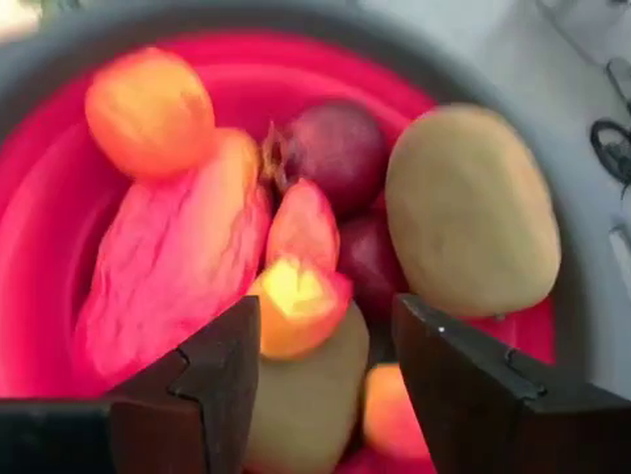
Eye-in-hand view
Operator: In the actual world, the dark red ball located at (337, 145) is how far from the point at (375, 167)? Use cm.
Robot: 1.8 centimeters
Operator: Say whether the point at (501, 38) sits closer to the lens than the point at (280, 158) does. Write 1 for yes and 0 for no.
Robot: 0
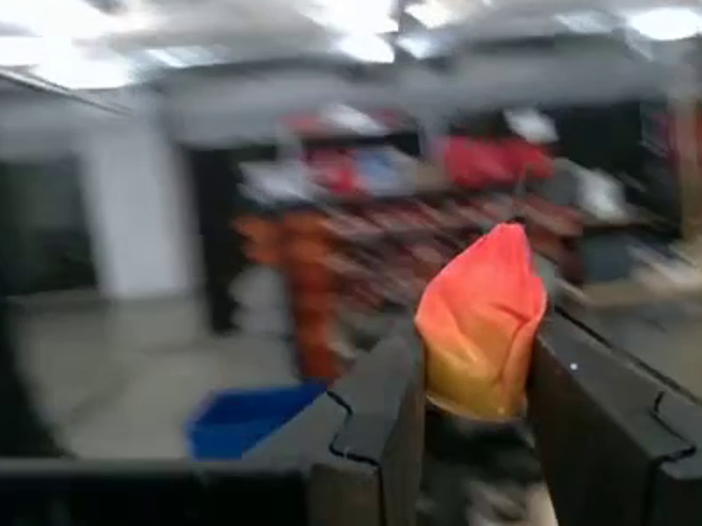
Operator: In the actual world, the small red-orange fruit located at (486, 322) is how far from the point at (327, 251)? Use cm.
Robot: 237.2 centimeters
Operator: Say whether the small red-orange fruit located at (486, 322) sits closer to the lens than the point at (660, 11) does. Write 1 for yes and 0 for no.
Robot: 1
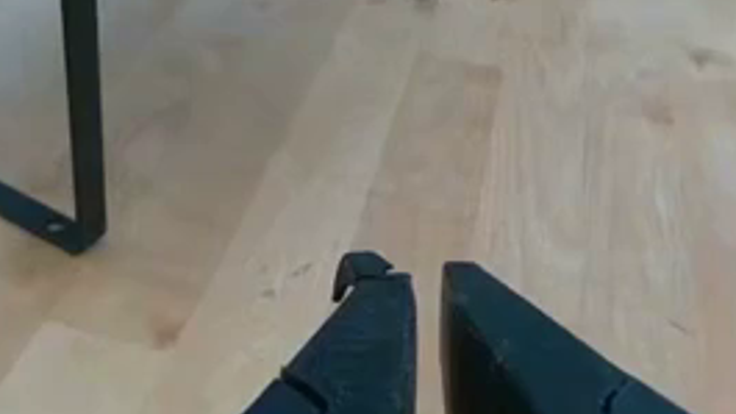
Operator: In the actual world, the point at (484, 45) is how far from the wooden worktop located at (695, 156)? Use cm.
Robot: 13.7 centimeters
Operator: Say whether the point at (240, 243) sits closer to the lens than the wooden worktop located at (695, 156) does. Write 1 for yes and 0 for no.
Robot: 1
